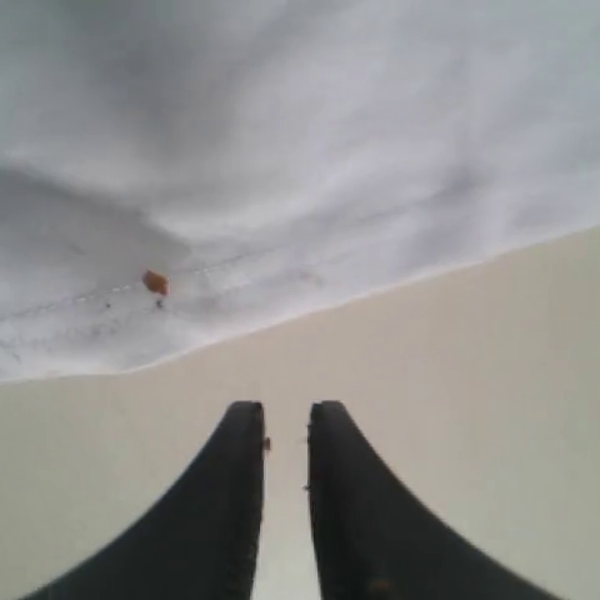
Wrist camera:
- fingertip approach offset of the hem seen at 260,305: 2.1 inches
